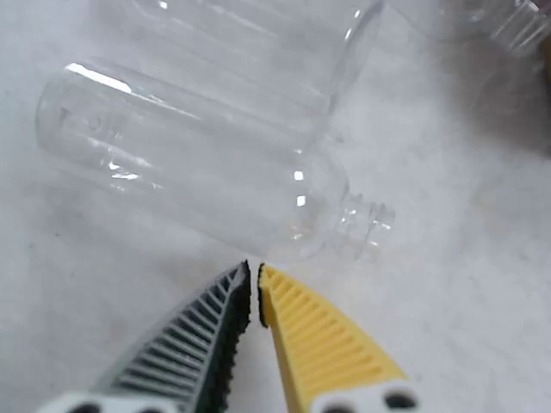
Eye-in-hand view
<question>I want to know how far the surface at [180, 177] is from the camera. I need it in cm.</question>
<answer>14.8</answer>
<question>What's the z-distance of the surface at [71, 124] from the camera in cm?</question>
<answer>15.7</answer>
<question>Guess how far the surface at [188, 285] is from the lens. I need it in cm.</question>
<answer>14.5</answer>
<question>distance from camera to the surface at [420, 306] in cm?</question>
<answer>13.3</answer>
<question>Say the depth of the surface at [384, 46]. I need it in cm.</question>
<answer>14.7</answer>
<question>Can you estimate how far the surface at [180, 177] is from the surface at [491, 317] in cm?</question>
<answer>12.2</answer>
<question>Any idea how far the surface at [420, 306] is from the surface at [108, 210] in cm?</question>
<answer>12.1</answer>
